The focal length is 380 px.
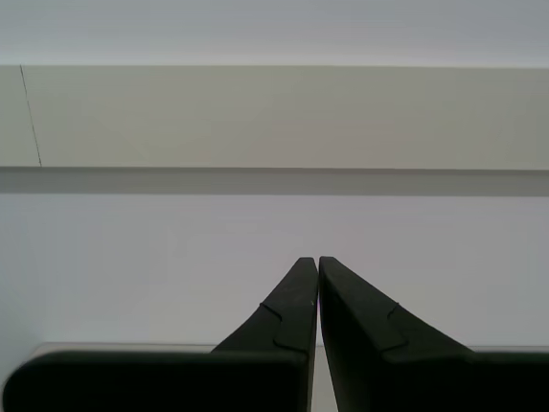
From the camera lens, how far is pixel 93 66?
382 mm

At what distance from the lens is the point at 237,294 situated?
488 millimetres

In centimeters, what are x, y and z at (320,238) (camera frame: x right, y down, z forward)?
(5.7, 4.0, 46.6)

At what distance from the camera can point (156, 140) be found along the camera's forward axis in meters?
0.41

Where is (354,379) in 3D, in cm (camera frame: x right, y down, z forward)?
(1.5, 3.3, 6.9)

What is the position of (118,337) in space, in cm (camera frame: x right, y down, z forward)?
(-21.1, 17.8, 50.4)

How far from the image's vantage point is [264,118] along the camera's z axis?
15.65 inches

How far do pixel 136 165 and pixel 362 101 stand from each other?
0.25 meters

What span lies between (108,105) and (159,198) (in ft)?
0.39

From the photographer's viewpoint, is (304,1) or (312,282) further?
(304,1)

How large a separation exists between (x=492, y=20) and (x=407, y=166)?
177 millimetres

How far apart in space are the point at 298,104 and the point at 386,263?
229mm

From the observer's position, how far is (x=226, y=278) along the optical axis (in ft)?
1.58

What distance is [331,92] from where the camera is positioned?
0.39 meters

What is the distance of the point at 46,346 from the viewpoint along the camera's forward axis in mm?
505

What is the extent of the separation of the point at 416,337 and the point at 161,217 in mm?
430

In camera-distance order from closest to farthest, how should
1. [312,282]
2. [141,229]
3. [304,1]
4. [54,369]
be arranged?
[54,369], [312,282], [304,1], [141,229]

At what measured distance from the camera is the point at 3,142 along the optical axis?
0.41 meters

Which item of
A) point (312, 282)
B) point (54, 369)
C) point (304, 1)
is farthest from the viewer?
point (304, 1)

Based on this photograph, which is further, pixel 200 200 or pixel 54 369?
pixel 200 200

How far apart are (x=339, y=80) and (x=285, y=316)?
0.36 meters

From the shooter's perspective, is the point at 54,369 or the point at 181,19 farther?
the point at 181,19

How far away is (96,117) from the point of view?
398 mm
